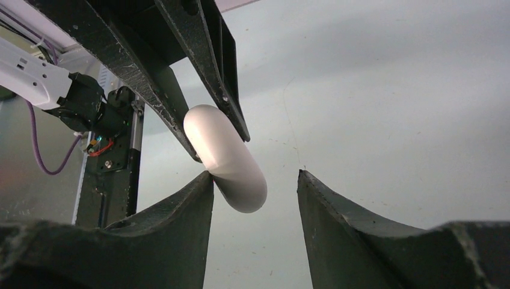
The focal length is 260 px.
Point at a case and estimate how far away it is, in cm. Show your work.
Pixel: (225, 159)
Endpoints: (194, 106), (258, 209)
Apparent size = √((258 - 194)² + (209 - 106)²) = 121 px
Real size ≈ 6.7 cm
Depth = focal length × real size / apparent size = 260 × 6.7 / 121 = 14.4 cm
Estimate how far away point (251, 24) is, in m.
0.562
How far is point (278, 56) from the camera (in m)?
0.509
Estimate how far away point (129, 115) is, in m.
0.552
